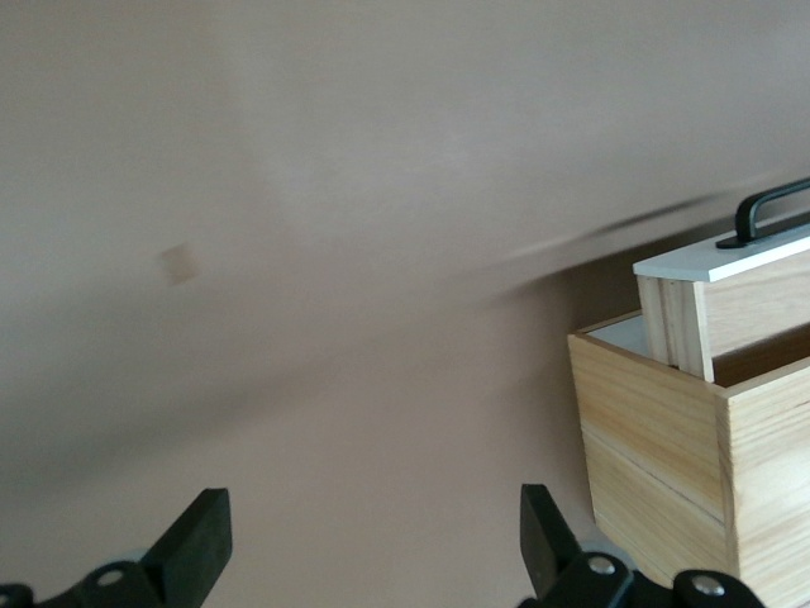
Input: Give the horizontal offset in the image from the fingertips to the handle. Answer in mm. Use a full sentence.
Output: Laterally, the handle lies away from the gripper tips by 275 millimeters right.
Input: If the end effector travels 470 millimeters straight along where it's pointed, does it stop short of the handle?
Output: no
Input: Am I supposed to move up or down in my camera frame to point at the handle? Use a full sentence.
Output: In the wrist camera image, pointing straight at the handle requires the gripper to move up.
